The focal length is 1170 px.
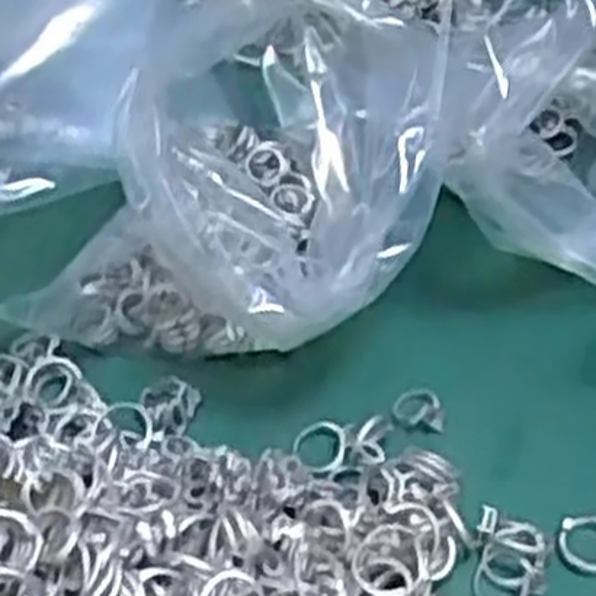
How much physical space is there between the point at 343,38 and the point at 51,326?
6.64 inches

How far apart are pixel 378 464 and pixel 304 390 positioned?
47mm

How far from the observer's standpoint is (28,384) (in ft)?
1.531

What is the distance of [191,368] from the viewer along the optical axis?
472mm

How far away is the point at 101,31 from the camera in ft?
1.948

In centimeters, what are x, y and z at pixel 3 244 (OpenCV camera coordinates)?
(-12.9, -2.4, 52.7)

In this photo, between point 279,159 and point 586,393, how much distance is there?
163 millimetres

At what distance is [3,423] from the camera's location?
43.6 cm

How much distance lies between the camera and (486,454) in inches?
17.34

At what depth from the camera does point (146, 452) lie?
1.414 ft

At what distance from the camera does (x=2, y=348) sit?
48.1cm

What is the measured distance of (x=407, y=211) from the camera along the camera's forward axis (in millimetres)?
438

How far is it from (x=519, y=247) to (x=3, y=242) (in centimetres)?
22.7

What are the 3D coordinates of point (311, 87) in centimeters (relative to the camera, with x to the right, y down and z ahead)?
(0.6, -9.1, 50.1)

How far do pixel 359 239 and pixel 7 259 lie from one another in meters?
0.159

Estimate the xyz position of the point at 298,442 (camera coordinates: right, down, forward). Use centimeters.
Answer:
(0.1, 5.5, 45.0)

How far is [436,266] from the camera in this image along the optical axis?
0.492 meters
